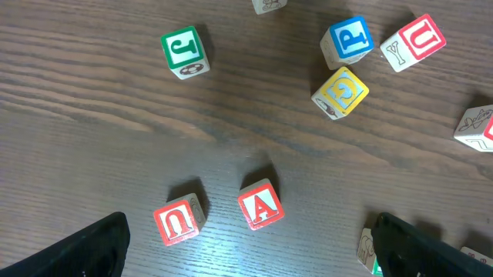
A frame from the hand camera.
1. What's the fingertip-to-target distance if the target is the block @ column 418, row 39? In cm, please.
20.8
2. What's the fingertip-to-target distance if the target is the wooden cube @ column 343, row 91? In cm, please.
14.8
